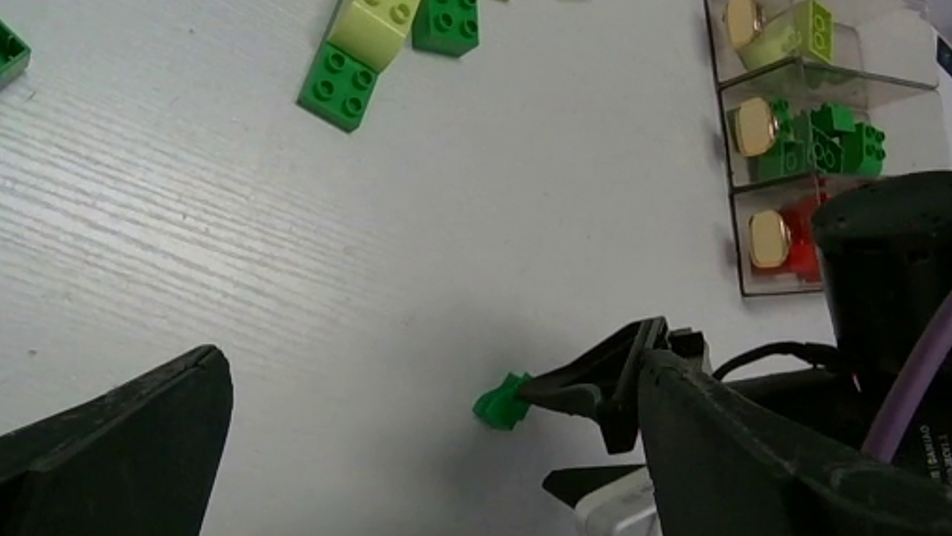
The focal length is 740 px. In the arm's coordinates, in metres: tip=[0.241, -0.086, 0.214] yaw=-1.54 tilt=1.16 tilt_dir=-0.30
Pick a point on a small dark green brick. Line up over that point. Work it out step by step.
Small dark green brick: pixel (341, 85)
Going straight down, the gripper lands at: (165, 384)
Error right in the picture: about 0.070 m
Error up in the picture: about 0.146 m
Picture right, in the arm's axes = (cos(yaw), sin(yaw)) = (cos(-1.54), sin(-1.54)) = (0.031, -1.000)
Picture up, in the arm's axes = (-sin(yaw), cos(yaw)) = (1.000, 0.031)
Move = error right * picture right + error up * picture up = 0.070 * (0.031, -1.000) + 0.146 * (1.000, 0.031) = (0.148, -0.065) m
Target = tip + move = (0.241, -0.086) + (0.148, -0.065) = (0.389, -0.151) m
Distance to move = sqrt(0.148^2 + (-0.065)^2) = 0.162 m
Already lined up (within 0.02 m)? 0.162 >= 0.02, so no
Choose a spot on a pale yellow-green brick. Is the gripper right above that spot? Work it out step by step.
Pale yellow-green brick: pixel (379, 10)
Going straight down, the gripper lands at: (165, 384)
Error right in the picture: about 0.078 m
Error up in the picture: about 0.180 m
Picture right, in the arm's axes = (cos(yaw), sin(yaw)) = (cos(-1.54), sin(-1.54)) = (0.031, -1.000)
Picture up, in the arm's axes = (-sin(yaw), cos(yaw)) = (1.000, 0.031)
Move = error right * picture right + error up * picture up = 0.078 * (0.031, -1.000) + 0.180 * (1.000, 0.031) = (0.182, -0.072) m
Target = tip + move = (0.241, -0.086) + (0.182, -0.072) = (0.423, -0.158) m
Distance to move = sqrt(0.182^2 + (-0.072)^2) = 0.196 m
Lined up (within 0.02 m)? 0.196 >= 0.02, so no
